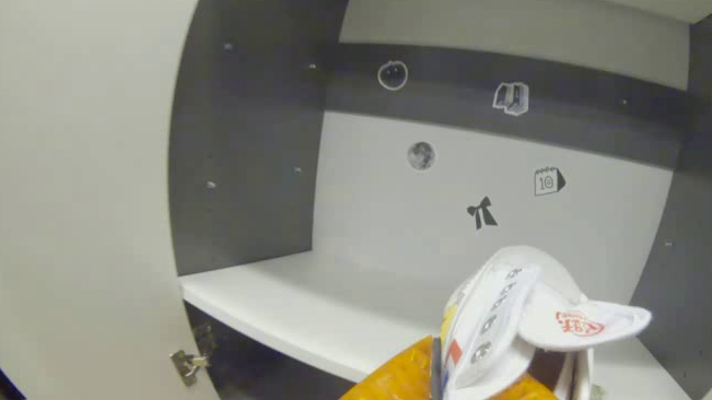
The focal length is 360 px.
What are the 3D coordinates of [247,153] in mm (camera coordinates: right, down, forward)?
(-130, -60, 399)

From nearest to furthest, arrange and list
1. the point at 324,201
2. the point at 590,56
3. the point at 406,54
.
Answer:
the point at 590,56, the point at 406,54, the point at 324,201

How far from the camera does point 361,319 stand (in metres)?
0.34

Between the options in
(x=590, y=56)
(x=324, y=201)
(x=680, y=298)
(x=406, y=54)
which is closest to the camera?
(x=680, y=298)

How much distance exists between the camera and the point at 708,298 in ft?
0.58

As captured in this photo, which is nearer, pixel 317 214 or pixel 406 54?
pixel 406 54

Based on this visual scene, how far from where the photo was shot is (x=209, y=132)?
0.34m

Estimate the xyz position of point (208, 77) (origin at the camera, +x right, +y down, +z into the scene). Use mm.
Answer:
(-155, -135, 311)

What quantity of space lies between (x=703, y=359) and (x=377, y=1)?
646mm

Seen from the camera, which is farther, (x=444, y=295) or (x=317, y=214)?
(x=317, y=214)

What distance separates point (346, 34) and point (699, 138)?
20.28 inches

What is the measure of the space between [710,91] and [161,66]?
0.55 m

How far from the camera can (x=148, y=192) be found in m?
0.28

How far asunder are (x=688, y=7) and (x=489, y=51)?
0.29 metres

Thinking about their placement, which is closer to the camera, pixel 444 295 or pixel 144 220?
pixel 144 220

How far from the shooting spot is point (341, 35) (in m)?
0.50

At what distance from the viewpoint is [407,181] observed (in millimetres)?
494

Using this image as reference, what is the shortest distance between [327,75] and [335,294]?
0.35 metres

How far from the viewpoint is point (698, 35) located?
0.742ft

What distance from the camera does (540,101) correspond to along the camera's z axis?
386mm

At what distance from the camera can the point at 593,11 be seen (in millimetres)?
325

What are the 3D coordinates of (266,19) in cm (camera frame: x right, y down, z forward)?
(-11.7, -23.1, 34.9)

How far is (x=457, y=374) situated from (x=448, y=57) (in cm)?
44.8
